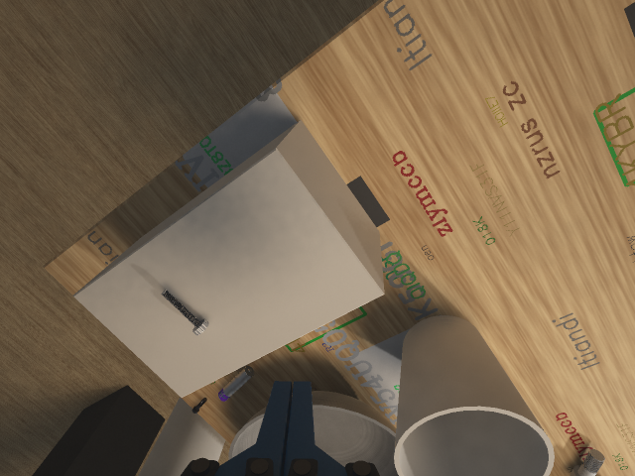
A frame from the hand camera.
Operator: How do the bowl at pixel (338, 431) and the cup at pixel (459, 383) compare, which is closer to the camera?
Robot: cup
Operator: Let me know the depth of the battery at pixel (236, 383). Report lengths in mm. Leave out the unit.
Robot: 353
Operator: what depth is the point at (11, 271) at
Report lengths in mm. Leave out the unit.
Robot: 1230
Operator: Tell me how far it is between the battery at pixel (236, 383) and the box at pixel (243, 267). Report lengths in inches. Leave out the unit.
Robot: 7.1
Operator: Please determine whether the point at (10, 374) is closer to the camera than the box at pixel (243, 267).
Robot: Nope.
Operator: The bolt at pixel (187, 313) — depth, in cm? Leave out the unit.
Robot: 22.6
